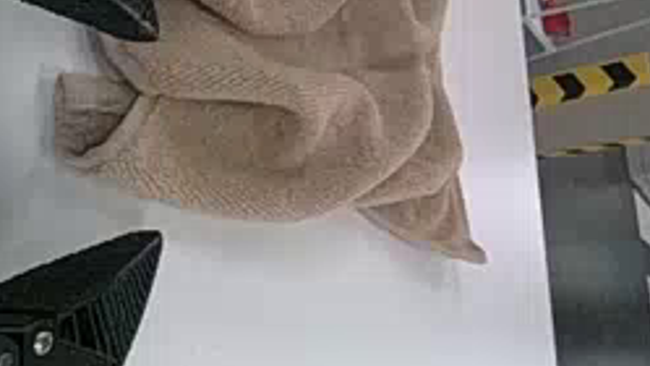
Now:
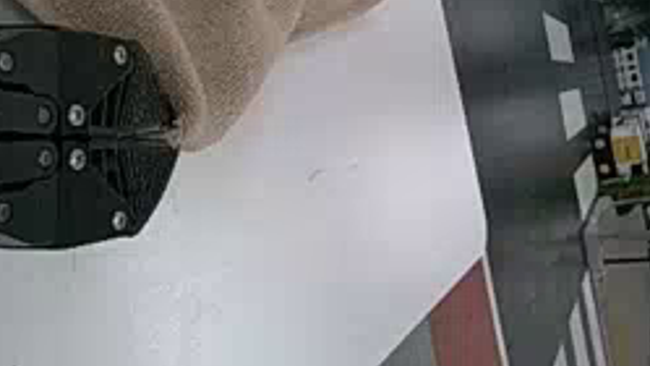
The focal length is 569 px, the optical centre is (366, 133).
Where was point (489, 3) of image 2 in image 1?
[590, 263]
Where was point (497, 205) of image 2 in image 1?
out of view
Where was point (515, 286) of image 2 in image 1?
out of view
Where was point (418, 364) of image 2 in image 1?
out of view
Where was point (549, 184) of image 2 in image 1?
out of view
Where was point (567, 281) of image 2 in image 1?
out of view
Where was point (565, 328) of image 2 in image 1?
out of view
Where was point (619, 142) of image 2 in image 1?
out of view
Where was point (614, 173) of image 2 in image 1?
out of view
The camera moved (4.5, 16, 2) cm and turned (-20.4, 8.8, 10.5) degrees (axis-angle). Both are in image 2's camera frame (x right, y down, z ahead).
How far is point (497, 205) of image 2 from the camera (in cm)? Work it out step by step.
Match in image 1: out of view, so can't triangulate
Depth ≈ 361.7 cm
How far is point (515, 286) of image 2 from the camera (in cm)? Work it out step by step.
Match in image 1: out of view, so can't triangulate
Depth ≈ 365.8 cm
